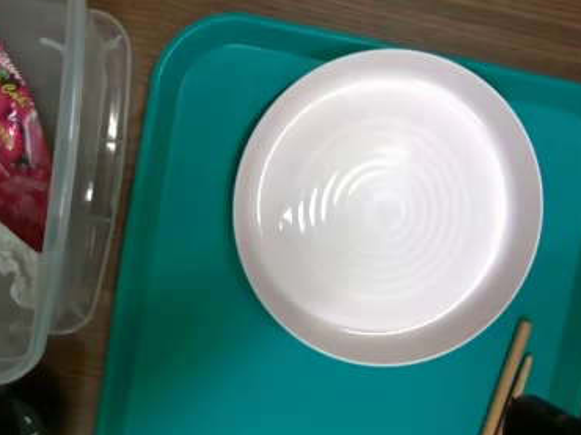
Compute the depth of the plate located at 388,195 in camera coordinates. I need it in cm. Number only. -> 32
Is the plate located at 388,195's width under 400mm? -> yes
